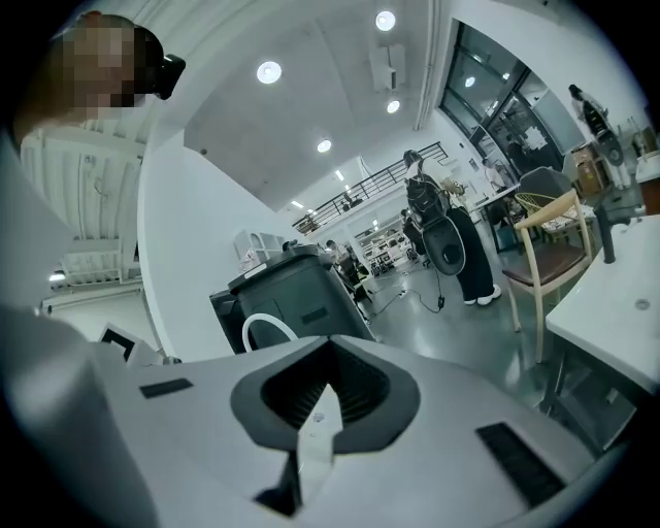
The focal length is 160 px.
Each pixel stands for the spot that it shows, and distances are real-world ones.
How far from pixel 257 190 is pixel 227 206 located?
152.67 inches

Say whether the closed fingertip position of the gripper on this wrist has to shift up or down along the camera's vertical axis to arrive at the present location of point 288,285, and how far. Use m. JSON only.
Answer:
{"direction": "down", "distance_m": 0.061}

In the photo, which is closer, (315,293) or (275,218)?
(315,293)

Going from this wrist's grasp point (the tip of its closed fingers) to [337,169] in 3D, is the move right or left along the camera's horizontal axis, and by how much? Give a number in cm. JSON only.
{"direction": "right", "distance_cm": 26.0}

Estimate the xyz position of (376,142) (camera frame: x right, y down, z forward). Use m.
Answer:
(1.694, -4.332, 4.801)

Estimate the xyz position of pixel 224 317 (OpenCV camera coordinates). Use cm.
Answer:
(-70.3, 37.4, 88.0)

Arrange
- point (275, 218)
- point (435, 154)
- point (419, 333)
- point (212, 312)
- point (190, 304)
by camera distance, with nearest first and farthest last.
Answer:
point (190, 304) → point (212, 312) → point (419, 333) → point (275, 218) → point (435, 154)

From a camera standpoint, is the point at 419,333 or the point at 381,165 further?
the point at 381,165

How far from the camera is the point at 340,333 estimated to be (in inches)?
26.92

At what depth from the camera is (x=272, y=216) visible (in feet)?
10.53

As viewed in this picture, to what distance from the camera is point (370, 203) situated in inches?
201.93

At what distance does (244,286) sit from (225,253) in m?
1.24

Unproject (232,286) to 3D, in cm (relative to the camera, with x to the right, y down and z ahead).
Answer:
(-48.4, 12.6, 68.9)

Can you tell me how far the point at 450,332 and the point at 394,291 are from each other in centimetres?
174.8

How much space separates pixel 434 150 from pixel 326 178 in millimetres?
4093

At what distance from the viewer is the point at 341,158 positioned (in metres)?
5.09

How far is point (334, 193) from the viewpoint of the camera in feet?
19.12

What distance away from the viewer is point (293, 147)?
14.124 feet

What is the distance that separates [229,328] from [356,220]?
5.09m

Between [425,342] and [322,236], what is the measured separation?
4.81 metres

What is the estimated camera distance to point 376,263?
16.845 feet

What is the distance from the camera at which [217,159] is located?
359.9 centimetres

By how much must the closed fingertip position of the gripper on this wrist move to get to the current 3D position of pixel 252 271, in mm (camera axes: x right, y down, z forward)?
(-348, -3, 553)

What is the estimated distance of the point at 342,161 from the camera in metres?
5.20

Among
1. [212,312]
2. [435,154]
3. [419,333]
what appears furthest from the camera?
[435,154]

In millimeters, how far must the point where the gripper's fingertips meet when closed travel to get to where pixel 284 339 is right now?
702
